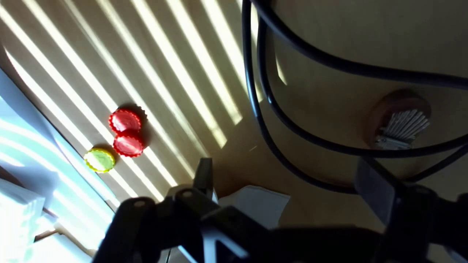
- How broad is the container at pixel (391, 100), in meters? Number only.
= 0.066
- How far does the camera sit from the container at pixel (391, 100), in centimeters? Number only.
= 26.2
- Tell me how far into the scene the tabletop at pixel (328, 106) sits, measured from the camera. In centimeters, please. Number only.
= 27.6
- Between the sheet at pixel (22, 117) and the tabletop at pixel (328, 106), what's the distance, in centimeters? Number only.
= 30.4
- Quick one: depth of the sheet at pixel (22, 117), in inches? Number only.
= 10.3
